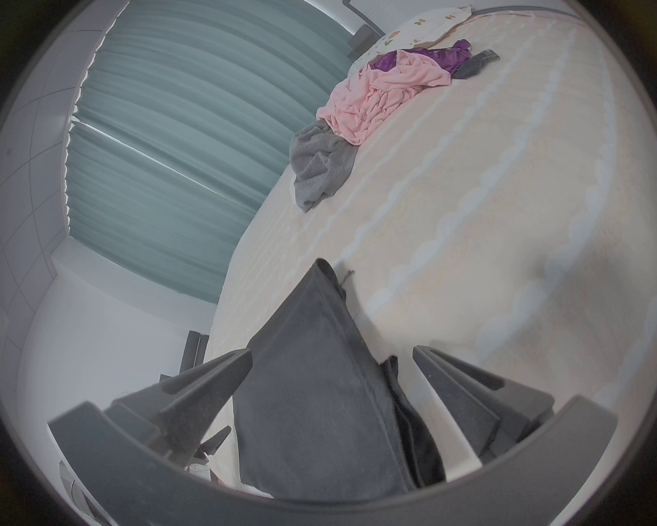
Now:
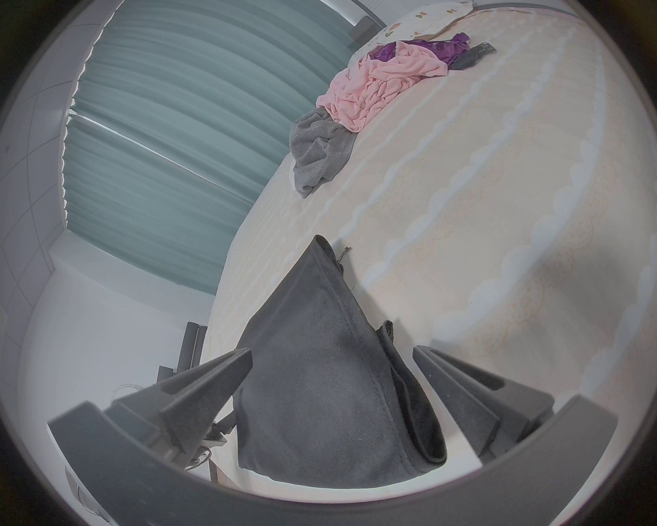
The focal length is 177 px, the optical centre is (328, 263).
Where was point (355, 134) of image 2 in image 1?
[357, 146]
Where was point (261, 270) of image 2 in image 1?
[263, 286]
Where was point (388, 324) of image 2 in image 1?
[393, 358]
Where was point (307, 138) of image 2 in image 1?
[307, 152]
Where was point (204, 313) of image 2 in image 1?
[205, 323]
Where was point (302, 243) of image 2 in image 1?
[304, 262]
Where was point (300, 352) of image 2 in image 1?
[302, 379]
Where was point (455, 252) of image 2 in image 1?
[465, 284]
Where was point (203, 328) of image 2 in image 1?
[205, 337]
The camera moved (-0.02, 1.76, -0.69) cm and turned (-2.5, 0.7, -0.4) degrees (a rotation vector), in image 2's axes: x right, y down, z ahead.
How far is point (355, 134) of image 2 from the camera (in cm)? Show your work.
Same point in image 1: (357, 146)
Lens distortion: too large to triangulate
Depth by eye ≈ 31.5 cm
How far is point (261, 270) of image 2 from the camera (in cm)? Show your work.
Same point in image 1: (263, 286)
Lens distortion: small
Without the rotation = (263, 286) rotated by (2.5, -0.7, 0.4) degrees = (261, 278)
Parallax in y = 278 - 270 = 8 px, too small to triangulate
Depth by eye ≈ 40.6 cm
